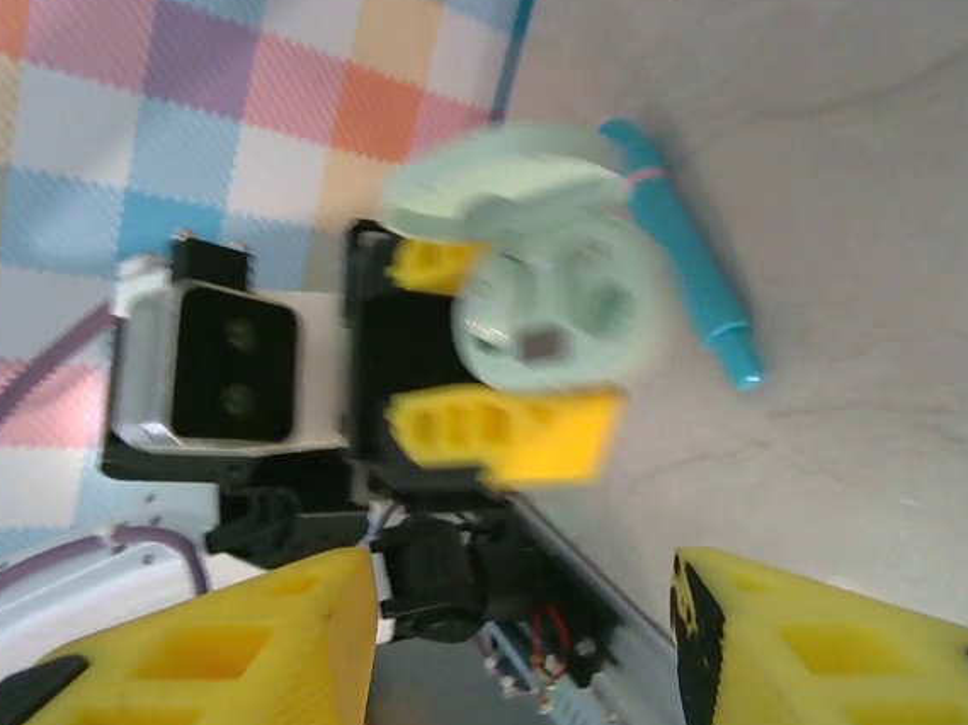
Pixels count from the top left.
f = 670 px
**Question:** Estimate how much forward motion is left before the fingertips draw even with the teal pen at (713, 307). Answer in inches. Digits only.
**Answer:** 12.6

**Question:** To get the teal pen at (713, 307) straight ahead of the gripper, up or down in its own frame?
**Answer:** down

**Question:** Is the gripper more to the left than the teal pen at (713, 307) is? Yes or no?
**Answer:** Yes.

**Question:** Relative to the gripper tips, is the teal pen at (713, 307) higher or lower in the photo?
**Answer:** Higher.

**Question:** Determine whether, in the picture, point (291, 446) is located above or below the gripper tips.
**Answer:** Above.

